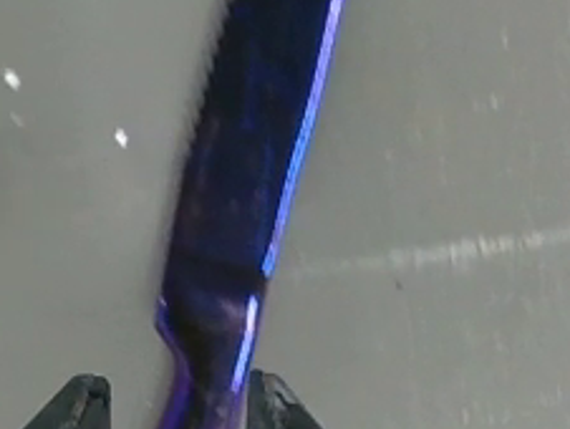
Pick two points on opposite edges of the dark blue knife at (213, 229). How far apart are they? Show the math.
Real span ~ 1.9 cm
Endpoints: (173, 220), (279, 246)
Span in pixels = sqrt((279 - 173)**2 + (246 - 220)**2) = 109 px
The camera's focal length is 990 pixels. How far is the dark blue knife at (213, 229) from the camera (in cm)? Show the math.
Distance = focal length * real span / span in pixels = 990 * 1.9 / 109 = 17.3 cm
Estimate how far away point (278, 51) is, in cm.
16.9
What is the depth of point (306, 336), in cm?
18.1
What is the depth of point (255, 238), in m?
0.174
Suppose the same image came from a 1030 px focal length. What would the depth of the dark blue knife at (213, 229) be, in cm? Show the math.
Distance = focal length * real span / span in pixels = 1030 * 1.9 / 109 = 18.0 cm
